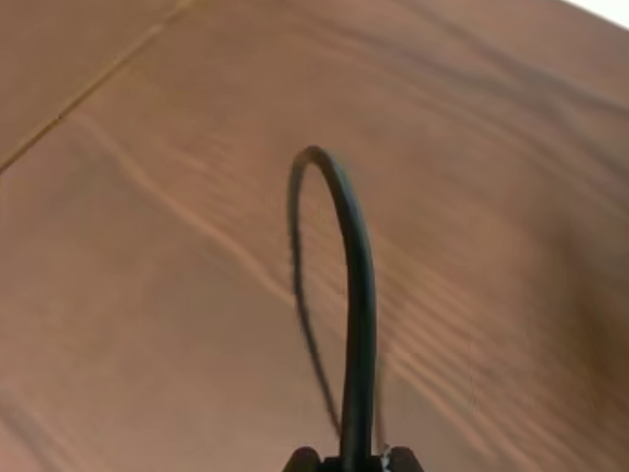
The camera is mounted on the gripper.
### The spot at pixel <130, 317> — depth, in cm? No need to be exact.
I'd estimate 45 cm.

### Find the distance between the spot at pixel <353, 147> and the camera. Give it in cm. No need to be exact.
Estimated at 48 cm.

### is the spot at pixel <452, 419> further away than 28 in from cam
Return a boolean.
false

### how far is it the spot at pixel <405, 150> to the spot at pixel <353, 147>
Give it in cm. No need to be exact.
4 cm or so.

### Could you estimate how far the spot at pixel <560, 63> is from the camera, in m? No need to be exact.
Looks like 0.48 m.

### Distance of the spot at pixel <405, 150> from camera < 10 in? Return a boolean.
false

